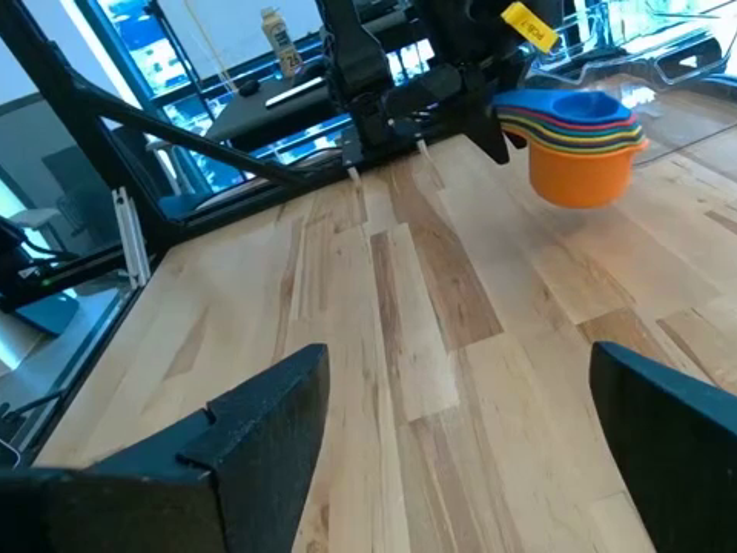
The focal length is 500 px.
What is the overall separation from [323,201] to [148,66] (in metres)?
3.48

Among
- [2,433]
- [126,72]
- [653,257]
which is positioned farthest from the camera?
[126,72]

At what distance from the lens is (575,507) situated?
0.740 ft

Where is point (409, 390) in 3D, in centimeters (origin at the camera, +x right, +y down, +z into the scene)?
(2.8, 7.7, 33.5)

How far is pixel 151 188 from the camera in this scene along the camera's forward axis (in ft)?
2.55

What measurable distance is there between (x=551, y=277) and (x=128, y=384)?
40.2cm

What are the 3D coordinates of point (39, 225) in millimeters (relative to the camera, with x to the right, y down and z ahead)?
(-1092, -172, 1764)

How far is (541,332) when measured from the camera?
328 millimetres

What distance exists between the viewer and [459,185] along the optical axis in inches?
22.62

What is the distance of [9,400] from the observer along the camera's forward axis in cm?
53.1

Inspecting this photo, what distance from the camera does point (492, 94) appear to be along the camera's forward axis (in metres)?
0.38

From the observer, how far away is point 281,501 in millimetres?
80

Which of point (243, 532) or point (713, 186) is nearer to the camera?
point (243, 532)

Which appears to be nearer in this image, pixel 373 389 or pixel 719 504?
pixel 719 504

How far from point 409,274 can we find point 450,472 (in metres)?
0.22

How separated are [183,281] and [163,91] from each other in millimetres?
3477

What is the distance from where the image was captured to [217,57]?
3.36m

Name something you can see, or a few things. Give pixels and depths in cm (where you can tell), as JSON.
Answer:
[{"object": "stacked measuring cups", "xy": [579, 142], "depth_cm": 34.7}, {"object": "clear basket", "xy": [687, 56]}]
